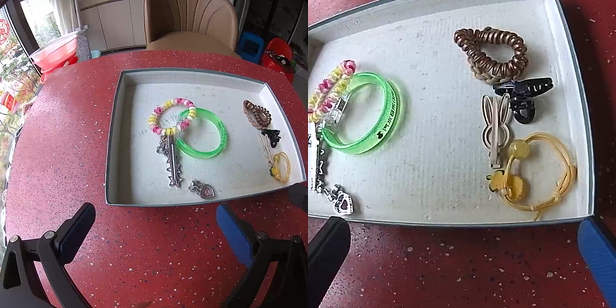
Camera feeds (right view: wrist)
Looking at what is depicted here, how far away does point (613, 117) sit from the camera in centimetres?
17.2

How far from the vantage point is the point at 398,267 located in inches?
7.00

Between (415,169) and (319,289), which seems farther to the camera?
(415,169)

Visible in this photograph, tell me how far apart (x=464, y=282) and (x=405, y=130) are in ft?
0.392

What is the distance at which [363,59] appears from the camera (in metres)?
0.247

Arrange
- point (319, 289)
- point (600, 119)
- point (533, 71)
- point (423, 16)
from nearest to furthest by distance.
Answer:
point (319, 289)
point (600, 119)
point (533, 71)
point (423, 16)

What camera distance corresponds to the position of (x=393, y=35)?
0.813 feet

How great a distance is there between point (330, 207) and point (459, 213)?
0.111 m

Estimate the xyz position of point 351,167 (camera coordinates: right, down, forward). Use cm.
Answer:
(-9.1, 1.1, 21.0)

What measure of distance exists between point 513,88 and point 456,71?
0.057m

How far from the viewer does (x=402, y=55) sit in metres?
0.234

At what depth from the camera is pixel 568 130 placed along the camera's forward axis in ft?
0.574

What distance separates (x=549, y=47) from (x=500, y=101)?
0.214 ft

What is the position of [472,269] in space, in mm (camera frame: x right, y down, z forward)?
(7, 75, 166)

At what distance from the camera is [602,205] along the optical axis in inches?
6.16

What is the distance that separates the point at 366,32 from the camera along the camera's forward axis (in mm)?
263

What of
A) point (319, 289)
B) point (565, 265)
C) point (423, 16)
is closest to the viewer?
point (319, 289)

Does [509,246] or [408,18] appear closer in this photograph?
[509,246]

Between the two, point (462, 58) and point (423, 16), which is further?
point (423, 16)

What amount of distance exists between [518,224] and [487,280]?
47 millimetres

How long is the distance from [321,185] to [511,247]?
0.163 meters

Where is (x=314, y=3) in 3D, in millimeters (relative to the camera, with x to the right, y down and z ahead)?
(-239, -239, 340)

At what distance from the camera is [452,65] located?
0.215 meters
